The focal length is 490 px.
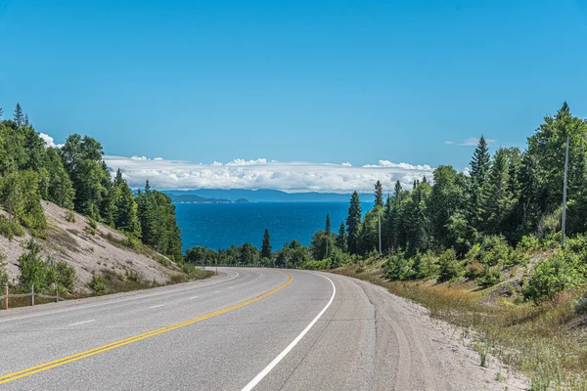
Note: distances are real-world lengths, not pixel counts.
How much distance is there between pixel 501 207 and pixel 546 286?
44.3 meters

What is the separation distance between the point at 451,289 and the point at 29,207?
30.6 m

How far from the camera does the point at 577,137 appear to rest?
63.1 metres

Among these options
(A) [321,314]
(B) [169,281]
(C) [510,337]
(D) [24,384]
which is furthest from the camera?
(B) [169,281]

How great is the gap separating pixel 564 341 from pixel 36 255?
28.0 m

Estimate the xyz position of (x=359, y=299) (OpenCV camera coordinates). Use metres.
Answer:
(3.31, 5.23, 24.53)

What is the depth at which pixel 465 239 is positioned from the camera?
62844 millimetres

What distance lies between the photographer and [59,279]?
26922 millimetres

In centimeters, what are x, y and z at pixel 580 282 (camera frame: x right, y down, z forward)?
(1165, 355, 1983)

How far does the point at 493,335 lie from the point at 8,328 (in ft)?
44.3

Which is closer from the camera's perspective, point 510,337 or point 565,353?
point 565,353

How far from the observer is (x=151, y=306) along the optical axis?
19.9m

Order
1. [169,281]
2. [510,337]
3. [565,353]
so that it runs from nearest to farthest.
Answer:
1. [565,353]
2. [510,337]
3. [169,281]

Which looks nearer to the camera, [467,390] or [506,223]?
[467,390]

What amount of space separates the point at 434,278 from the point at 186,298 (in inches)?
957

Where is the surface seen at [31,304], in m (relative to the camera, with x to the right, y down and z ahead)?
(-11.42, 4.76, 21.33)

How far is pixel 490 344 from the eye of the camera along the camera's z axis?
12.5 meters

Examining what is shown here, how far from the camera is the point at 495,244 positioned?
39.8 m

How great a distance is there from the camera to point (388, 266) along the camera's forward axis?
58469mm

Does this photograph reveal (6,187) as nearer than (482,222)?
Yes

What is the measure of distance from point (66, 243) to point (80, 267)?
4.77 meters

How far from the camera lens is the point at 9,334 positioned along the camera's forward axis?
12047 millimetres

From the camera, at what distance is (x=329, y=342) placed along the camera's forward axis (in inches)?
456
